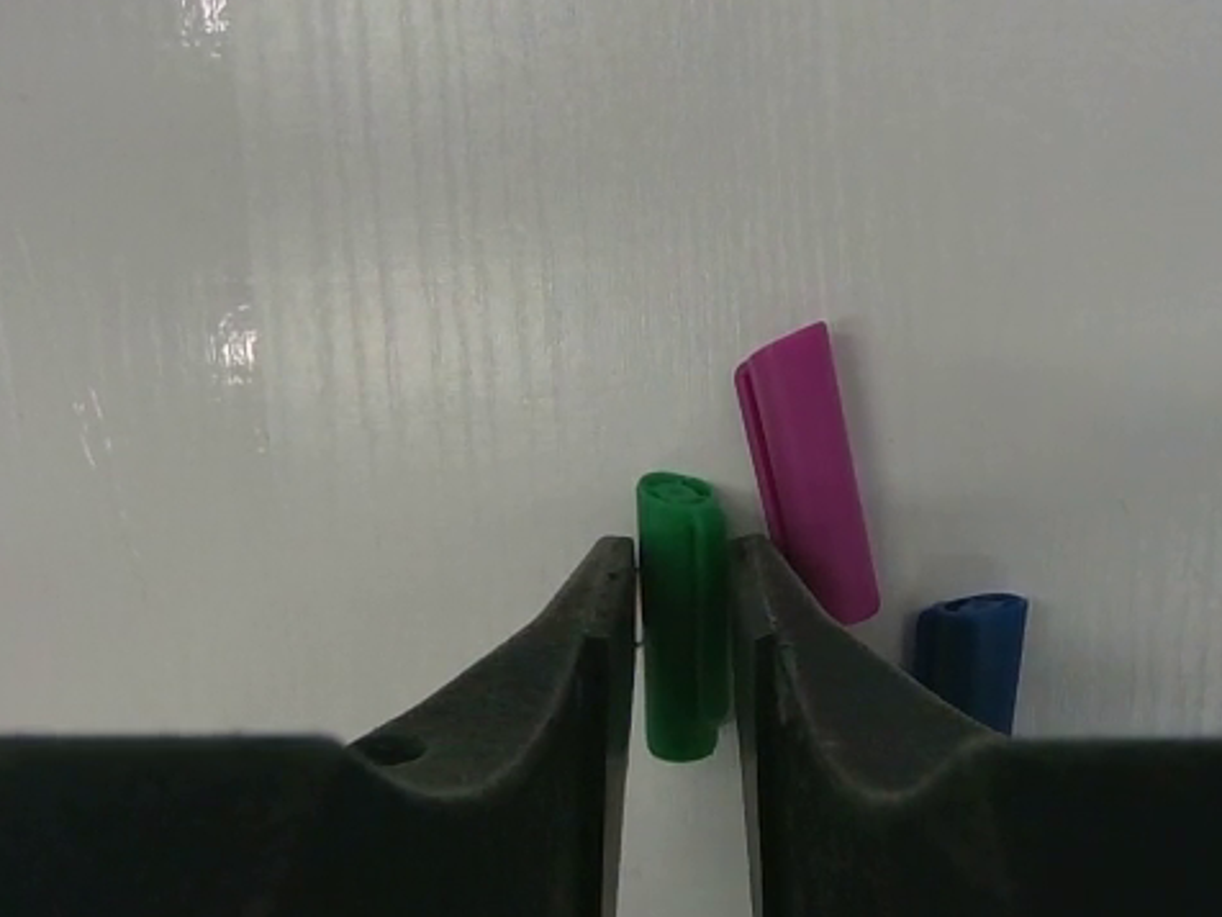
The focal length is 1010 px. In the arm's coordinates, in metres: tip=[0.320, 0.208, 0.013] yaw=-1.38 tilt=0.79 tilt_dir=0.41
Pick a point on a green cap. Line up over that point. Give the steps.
Green cap: pixel (681, 527)
Spot straight below the gripper: (682, 557)
Error right in the picture ≈ 0.001 m
Error up in the picture ≈ 0.007 m
Picture right, in the arm's axes = (cos(yaw), sin(yaw)) = (cos(-1.38), sin(-1.38)) = (0.190, -0.982)
Picture up, in the arm's axes = (-sin(yaw), cos(yaw)) = (0.982, 0.190)
Move = error right · picture right + error up · picture up = 0.001 · (0.190, -0.982) + 0.007 · (0.982, 0.190) = (0.007, 0.000) m
New position = tip + move = (0.320, 0.208) + (0.007, 0.000) = (0.327, 0.208) m
Length of the move = √(0.007² + 0.000²) = 0.007 m
Lined up before moving (within 0.02 m)? 0.007 < 0.02, so yes
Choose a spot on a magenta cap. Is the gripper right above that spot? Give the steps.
Magenta cap: pixel (789, 378)
Spot straight below the gripper: (682, 557)
Error right in the picture ≈ 0.016 m
Error up in the picture ≈ 0.026 m
Picture right, in the arm's axes = (cos(yaw), sin(yaw)) = (cos(-1.38), sin(-1.38)) = (0.190, -0.982)
Picture up, in the arm's axes = (-sin(yaw), cos(yaw)) = (0.982, 0.190)
Move = error right · picture right + error up · picture up = 0.016 · (0.190, -0.982) + 0.026 · (0.982, 0.190) = (0.029, -0.011) m
New position = tip + move = (0.320, 0.208) + (0.029, -0.011) = (0.349, 0.197) m
Length of the move = √(0.029² + (-0.011)²) = 0.031 m
Lined up (within 0.02 m)? 0.031 ≥ 0.02, so no
